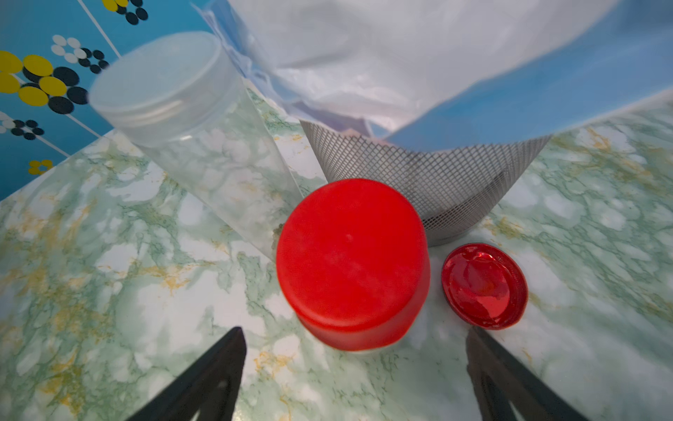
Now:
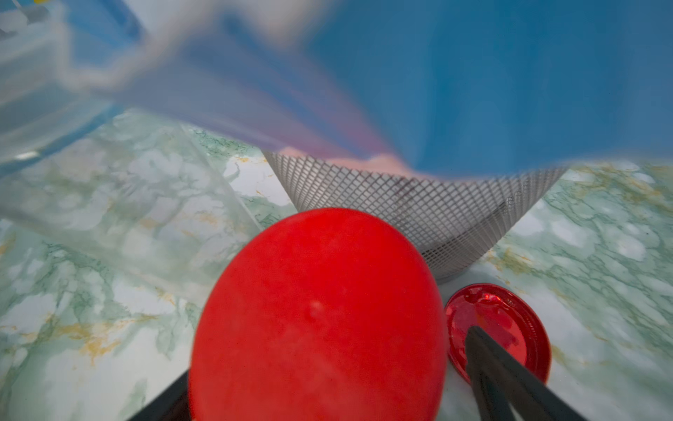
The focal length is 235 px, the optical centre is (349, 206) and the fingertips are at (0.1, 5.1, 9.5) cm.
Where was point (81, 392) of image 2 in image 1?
[166, 313]
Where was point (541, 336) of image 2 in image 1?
[522, 285]
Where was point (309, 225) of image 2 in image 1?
[340, 189]
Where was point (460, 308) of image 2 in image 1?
[458, 262]
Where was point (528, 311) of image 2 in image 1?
[514, 266]
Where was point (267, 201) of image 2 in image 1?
[297, 175]
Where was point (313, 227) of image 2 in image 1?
[343, 190]
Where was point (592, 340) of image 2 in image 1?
[565, 290]
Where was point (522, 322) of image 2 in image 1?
[508, 275]
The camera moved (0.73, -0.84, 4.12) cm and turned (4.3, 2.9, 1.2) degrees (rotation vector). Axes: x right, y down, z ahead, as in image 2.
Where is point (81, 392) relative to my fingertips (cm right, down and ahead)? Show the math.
In image 1: (166, 313)
Lens distortion: small
Without the rotation = (166, 313) rotated by (-4.3, -2.9, -1.2) degrees = (141, 345)
Disparity in x = 141 − 81 = 60 px
Pixels from centre = 141 − 349 = -208 px
Depth = (focal length × move right − pixels from centre × move ahead) / disparity = (235 × 0.73 − (-208) × 4.12) / 60 = (171.55 − (-856.96)) / 60 = 1028.51 / 60 = 17.1 cm
Right of the camera ≈ -19.6 cm
Down from the camera ≈ 12.6 cm
Offset = (right, down, depth) − fingertips = (-19.6, 12.6, 17.1) − (0.1, 5.1, 9.5) = (-19.7, 7.5, 7.6) cm
Between the fingers? no
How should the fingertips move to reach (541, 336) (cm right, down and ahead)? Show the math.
In image 1: (522, 285)
Lens distortion: small
Without the rotation = (522, 285) rotated by (-4.3, -2.9, -1.2) degrees = (510, 298)
Disparity in y = 298 − 336 = -38 px
Pixels from centre = 298 − 206 = 92 px
Depth = (focal length × move down − pixels from centre × move ahead) / disparity = (235 × (-0.84) − 92 × 4.12) / (-38) = (-197.4 − 379.04) / (-38) = -576.44 / (-38) = 15.2 cm
Right of the camera ≈ 12.4 cm
Down from the camera ≈ 7.9 cm
Offset = (right, down, depth) − fingertips = (12.4, 7.9, 15.2) − (0.1, 5.1, 9.5) = (12.3, 2.8, 5.7) cm
Between the fingers? no
